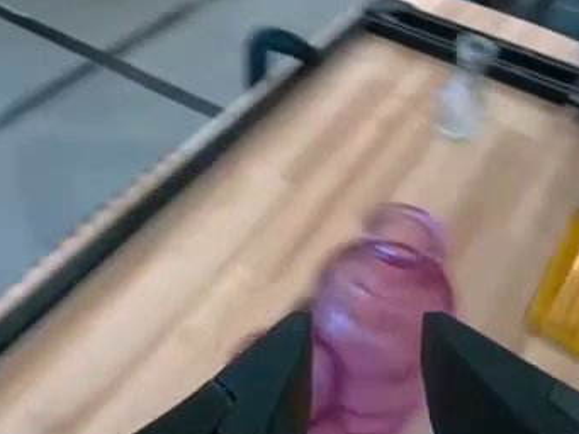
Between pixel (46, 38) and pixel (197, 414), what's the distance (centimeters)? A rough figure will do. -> The distance is about 260 centimeters.
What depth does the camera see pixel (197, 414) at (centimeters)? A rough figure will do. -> Depth: 6 centimeters.
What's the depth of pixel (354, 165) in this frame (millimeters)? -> Approximately 615 millimeters.
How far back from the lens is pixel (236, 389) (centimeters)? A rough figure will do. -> Its depth is about 7 centimeters.
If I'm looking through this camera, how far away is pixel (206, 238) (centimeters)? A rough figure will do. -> About 54 centimeters from the camera.
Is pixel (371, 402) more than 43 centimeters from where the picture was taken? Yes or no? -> No
